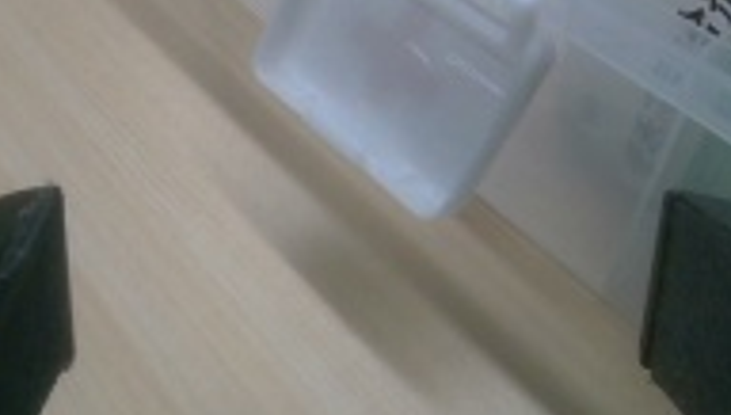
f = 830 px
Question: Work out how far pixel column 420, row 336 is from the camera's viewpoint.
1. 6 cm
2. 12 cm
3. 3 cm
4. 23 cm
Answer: 4

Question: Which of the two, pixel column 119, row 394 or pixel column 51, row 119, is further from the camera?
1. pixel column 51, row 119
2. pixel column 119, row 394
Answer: 1

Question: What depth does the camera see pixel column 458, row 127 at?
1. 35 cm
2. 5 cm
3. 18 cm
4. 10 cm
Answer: 3

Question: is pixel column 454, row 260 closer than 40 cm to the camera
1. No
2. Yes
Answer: 2

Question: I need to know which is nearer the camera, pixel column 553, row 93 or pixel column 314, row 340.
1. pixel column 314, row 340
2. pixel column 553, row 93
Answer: 2

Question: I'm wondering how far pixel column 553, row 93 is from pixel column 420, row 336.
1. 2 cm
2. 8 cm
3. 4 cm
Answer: 2

